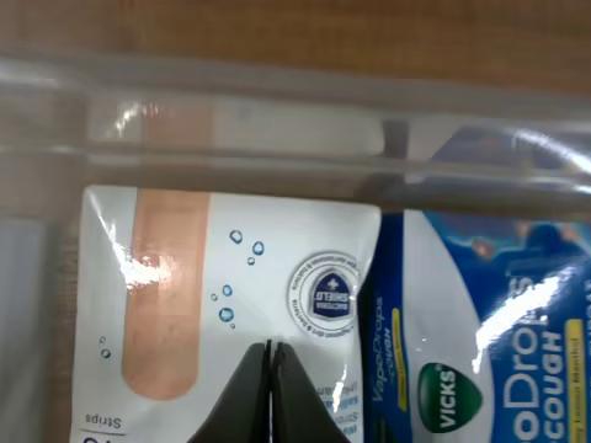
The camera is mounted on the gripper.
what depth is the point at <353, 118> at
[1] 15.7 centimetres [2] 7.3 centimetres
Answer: [1]
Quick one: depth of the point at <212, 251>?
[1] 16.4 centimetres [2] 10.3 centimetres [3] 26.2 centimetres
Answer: [2]
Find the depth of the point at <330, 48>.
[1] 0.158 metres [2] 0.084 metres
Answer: [1]
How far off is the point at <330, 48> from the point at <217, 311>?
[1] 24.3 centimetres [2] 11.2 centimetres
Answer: [2]
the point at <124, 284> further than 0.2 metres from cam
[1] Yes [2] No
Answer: [2]
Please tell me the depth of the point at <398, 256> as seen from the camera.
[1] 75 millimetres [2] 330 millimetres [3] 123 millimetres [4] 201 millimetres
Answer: [3]
